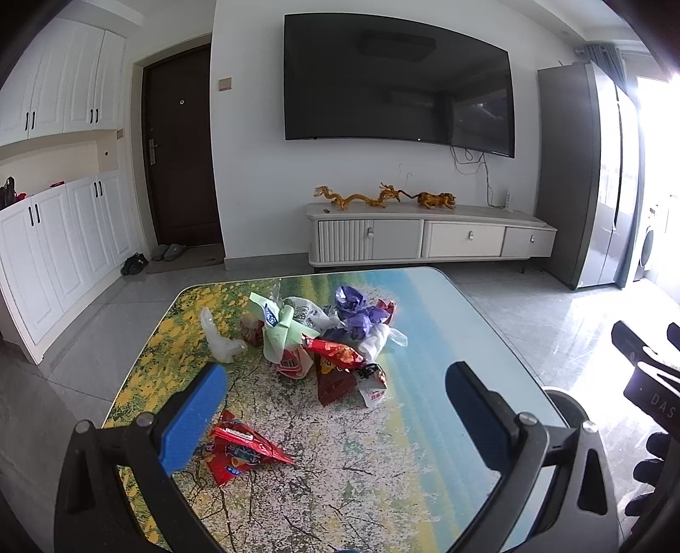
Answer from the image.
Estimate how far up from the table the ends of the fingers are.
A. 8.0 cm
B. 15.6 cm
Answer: B
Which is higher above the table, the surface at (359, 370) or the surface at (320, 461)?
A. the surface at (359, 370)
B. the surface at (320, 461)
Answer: A
